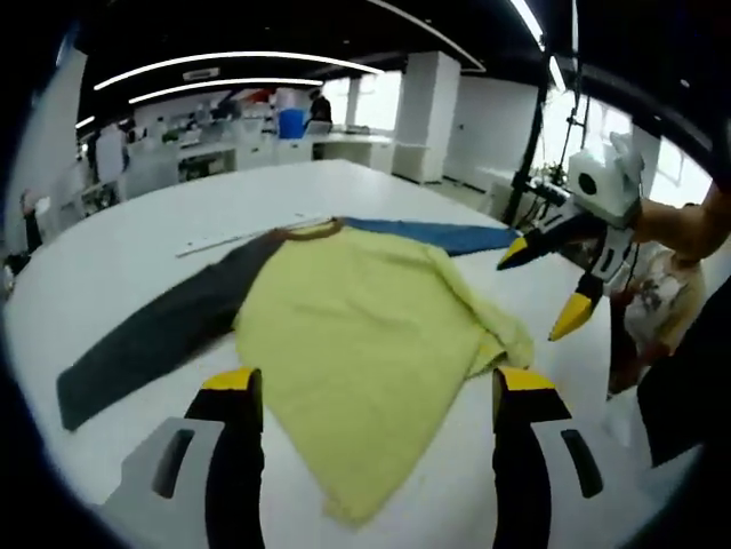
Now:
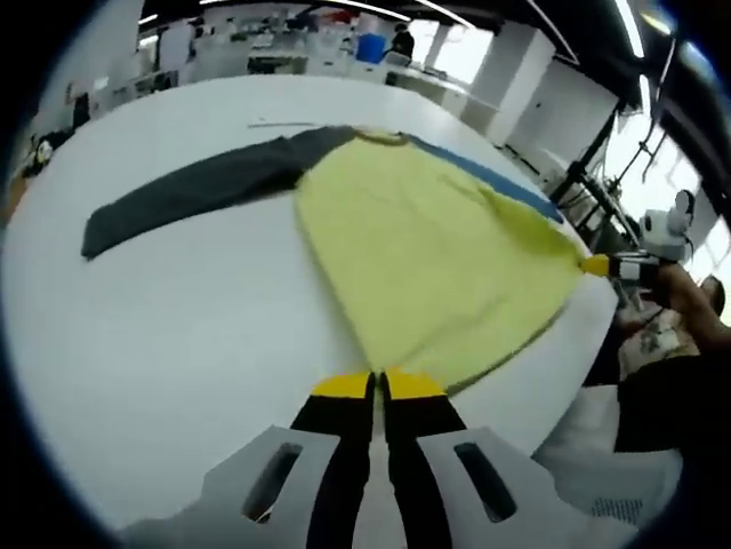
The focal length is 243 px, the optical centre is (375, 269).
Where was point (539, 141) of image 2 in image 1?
[474, 161]
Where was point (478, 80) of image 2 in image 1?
[399, 124]
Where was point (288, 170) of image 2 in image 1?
[223, 308]
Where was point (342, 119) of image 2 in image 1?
[274, 221]
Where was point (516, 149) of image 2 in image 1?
[454, 176]
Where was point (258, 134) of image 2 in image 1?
[187, 266]
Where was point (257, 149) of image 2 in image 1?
[190, 284]
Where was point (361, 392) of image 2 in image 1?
on the gripper
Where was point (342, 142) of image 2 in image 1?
[272, 252]
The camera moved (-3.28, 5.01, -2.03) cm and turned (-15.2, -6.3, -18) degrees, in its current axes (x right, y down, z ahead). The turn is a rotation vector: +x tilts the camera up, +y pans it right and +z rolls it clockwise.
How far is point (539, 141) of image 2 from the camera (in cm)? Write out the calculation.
Match in image 1: (474, 161)
Lens distortion: too large to triangulate
Estimated depth ≈ 338.8 cm
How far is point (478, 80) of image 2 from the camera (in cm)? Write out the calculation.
Match in image 1: (399, 124)
Lens distortion: too large to triangulate
Estimated depth ≈ 311.1 cm
